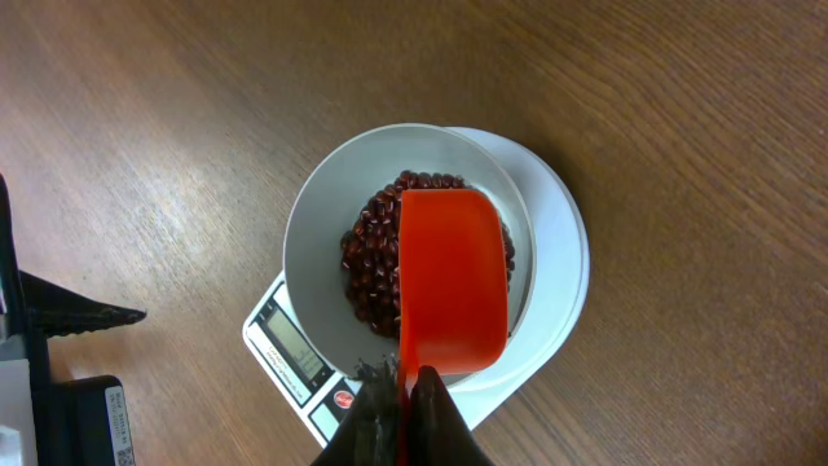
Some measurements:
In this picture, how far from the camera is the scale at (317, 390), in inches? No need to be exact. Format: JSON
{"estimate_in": 11}
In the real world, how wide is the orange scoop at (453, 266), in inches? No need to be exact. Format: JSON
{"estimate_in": 1}
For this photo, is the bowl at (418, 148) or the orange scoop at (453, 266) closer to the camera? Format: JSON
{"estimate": "orange scoop"}
